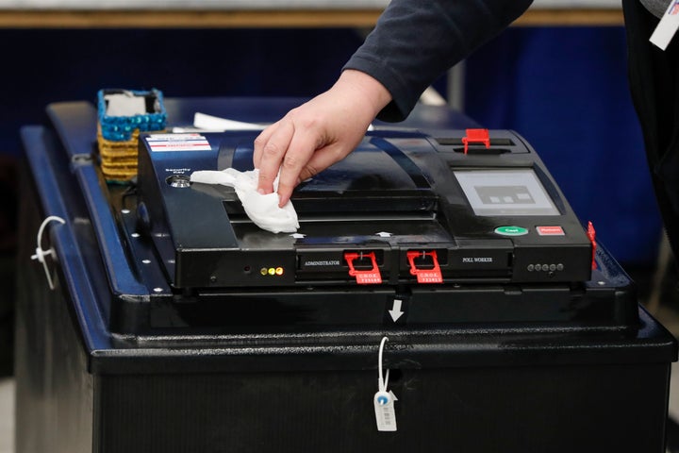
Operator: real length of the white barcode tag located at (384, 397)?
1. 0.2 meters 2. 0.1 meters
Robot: 2
